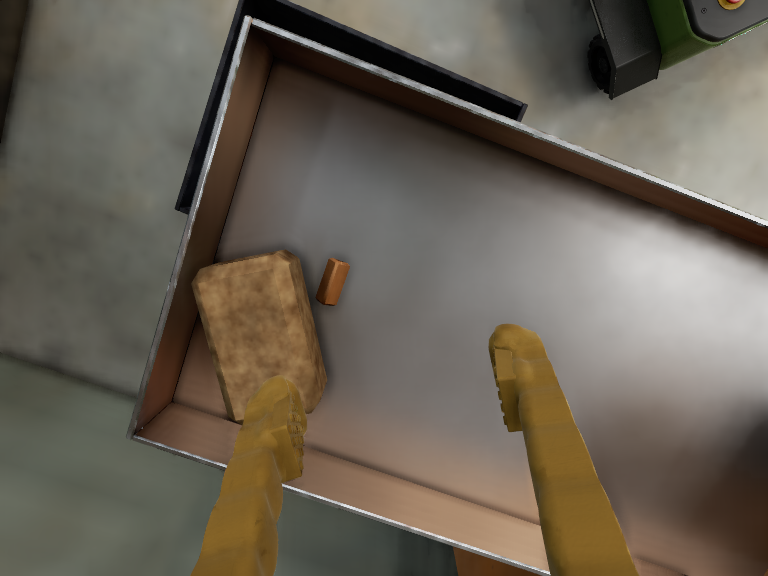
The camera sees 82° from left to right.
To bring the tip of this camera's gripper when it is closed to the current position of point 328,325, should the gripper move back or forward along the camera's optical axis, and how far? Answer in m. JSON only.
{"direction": "forward", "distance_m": 0.120}

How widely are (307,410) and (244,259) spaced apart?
0.095m

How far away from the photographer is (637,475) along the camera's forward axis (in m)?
0.309

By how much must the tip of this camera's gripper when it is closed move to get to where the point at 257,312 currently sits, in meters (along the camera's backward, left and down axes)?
(-0.073, 0.074, -0.023)

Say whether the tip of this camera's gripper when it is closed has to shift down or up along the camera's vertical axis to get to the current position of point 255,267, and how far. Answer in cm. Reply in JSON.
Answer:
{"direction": "up", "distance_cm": 4.7}

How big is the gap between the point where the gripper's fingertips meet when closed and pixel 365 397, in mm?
136

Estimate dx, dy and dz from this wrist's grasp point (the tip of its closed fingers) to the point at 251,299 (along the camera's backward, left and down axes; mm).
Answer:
(-71, 77, -30)

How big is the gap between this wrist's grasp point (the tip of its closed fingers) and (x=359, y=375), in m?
0.130

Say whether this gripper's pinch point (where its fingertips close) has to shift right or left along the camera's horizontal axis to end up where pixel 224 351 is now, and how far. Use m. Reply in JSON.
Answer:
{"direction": "left", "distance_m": 0.094}

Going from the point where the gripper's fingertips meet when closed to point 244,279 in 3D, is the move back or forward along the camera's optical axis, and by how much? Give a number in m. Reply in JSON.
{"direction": "forward", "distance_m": 0.069}

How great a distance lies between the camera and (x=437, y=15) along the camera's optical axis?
3.063 ft

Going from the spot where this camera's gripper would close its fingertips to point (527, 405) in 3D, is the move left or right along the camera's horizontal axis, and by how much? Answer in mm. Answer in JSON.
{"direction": "right", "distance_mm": 32}

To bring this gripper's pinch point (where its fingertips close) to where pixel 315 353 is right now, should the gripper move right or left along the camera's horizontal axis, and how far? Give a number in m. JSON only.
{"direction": "left", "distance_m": 0.047}

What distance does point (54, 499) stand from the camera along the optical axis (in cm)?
75.0

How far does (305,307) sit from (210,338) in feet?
0.184

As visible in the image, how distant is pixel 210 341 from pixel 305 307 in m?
0.057

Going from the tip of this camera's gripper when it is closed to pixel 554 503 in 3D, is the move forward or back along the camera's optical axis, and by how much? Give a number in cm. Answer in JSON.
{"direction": "back", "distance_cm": 9.1}

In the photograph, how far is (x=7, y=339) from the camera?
107.1cm

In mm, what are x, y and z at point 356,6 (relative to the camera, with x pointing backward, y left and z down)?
(-931, 58, -596)

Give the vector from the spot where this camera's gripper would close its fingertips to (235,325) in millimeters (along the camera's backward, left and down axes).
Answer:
(-74, 87, -15)
